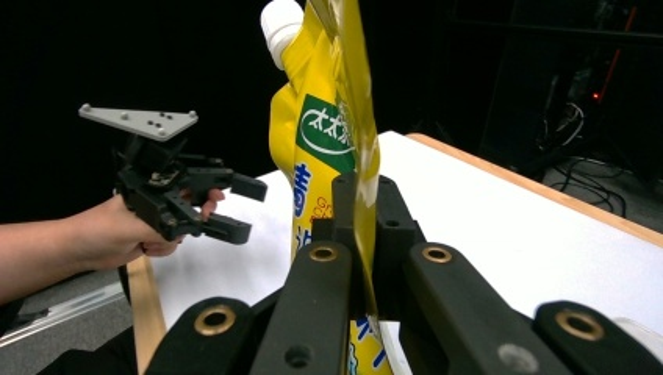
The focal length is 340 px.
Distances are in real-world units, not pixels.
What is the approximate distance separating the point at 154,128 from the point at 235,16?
83.7cm

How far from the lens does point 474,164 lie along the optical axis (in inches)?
22.61

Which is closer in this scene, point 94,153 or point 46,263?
point 46,263

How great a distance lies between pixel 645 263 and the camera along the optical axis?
36.4 cm

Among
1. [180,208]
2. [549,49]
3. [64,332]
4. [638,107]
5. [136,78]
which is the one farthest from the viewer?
[638,107]

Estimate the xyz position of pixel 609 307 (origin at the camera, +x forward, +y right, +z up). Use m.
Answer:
(0.324, 0.267, -0.115)

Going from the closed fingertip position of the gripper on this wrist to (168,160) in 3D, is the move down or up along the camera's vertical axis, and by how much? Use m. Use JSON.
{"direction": "up", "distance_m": 0.032}

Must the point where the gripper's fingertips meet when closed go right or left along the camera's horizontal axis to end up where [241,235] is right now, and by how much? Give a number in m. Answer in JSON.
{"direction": "left", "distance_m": 0.091}

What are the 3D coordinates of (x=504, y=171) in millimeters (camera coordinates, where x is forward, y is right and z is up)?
(551, 282, 26)

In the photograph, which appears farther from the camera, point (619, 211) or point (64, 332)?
point (619, 211)

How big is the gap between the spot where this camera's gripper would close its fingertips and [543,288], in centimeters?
33.2

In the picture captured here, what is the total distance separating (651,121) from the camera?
4.656ft

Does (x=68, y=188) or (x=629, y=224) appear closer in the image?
(x=629, y=224)

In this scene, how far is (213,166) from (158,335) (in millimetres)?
184

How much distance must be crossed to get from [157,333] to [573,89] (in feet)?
6.470

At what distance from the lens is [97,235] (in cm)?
32.0

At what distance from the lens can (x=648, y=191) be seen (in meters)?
1.537

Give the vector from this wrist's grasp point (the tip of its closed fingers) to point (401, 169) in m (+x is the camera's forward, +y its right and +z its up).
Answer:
(0.467, 0.111, 0.037)

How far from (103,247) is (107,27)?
0.834m

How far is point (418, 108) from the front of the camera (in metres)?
1.518

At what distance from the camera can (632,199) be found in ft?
4.932

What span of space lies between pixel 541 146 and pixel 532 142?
0.139 m

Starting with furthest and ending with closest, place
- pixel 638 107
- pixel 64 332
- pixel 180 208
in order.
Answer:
pixel 638 107 → pixel 64 332 → pixel 180 208

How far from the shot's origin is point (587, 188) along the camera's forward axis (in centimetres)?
158.3

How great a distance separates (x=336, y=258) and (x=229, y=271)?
0.378m

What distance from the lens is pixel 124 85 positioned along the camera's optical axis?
956mm

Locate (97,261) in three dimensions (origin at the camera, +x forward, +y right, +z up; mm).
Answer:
(340, -235, -75)
